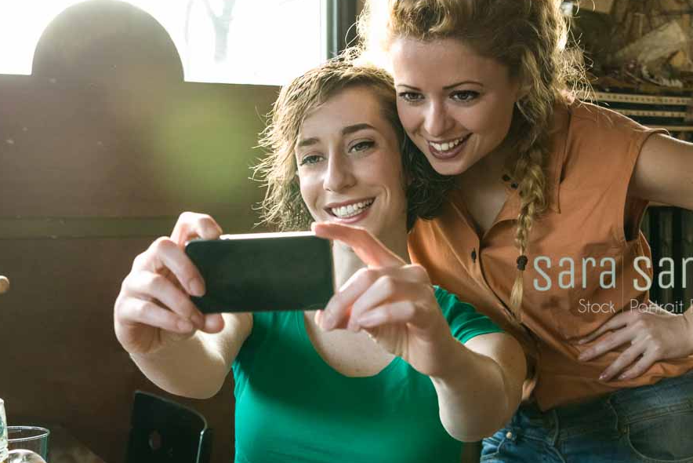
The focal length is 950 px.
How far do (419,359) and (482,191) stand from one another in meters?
0.58

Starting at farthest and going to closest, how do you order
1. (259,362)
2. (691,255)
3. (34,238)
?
(691,255) → (34,238) → (259,362)

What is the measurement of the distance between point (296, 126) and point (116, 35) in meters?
1.12

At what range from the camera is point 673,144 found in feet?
5.08

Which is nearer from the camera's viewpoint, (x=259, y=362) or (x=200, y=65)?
(x=259, y=362)

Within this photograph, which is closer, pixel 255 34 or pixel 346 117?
pixel 346 117

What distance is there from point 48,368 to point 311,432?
4.10 feet

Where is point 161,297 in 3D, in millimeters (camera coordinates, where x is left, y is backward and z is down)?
(194, -993, 70)

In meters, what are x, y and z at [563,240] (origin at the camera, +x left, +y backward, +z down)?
(-0.35, -1.51, 0.01)

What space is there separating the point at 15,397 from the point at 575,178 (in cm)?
153

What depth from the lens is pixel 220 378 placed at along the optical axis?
1.36m

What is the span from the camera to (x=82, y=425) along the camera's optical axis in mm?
2426

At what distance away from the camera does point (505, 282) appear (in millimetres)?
1539

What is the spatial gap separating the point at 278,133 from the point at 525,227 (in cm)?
44

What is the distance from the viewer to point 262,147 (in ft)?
8.60

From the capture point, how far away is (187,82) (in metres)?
2.55

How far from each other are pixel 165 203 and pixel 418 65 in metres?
1.24

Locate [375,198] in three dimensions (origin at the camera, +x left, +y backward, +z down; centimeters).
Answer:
(-4, -144, -5)

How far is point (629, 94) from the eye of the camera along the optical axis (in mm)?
2849

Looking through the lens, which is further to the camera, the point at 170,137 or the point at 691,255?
the point at 691,255

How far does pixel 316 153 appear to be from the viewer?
4.79ft

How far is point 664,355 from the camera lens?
1.55 meters

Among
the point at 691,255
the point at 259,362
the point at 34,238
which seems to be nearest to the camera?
the point at 259,362
